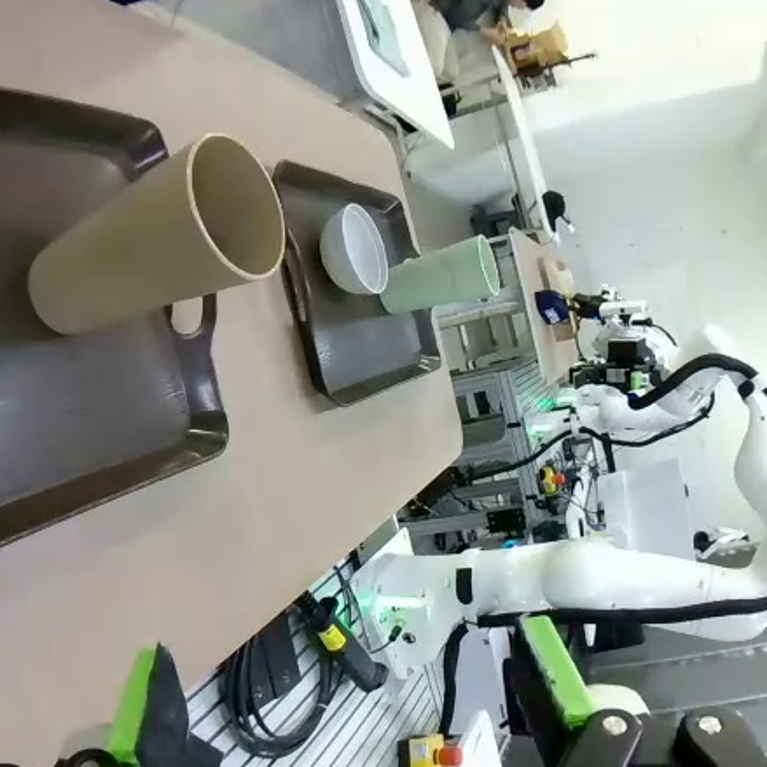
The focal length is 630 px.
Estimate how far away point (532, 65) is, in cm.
372.7
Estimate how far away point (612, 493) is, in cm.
252.2
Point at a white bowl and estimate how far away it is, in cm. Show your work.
Location: (353, 254)
Endpoints: (339, 211), (367, 294)
Size in the image = √((367 − 339)² + (294 − 211)²) = 88 px
Actual size ≈ 10.2 cm
Depth = focal length × actual size / size in the image = 630 × 10.2 / 88 = 73.0 cm
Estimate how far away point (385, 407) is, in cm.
85.5
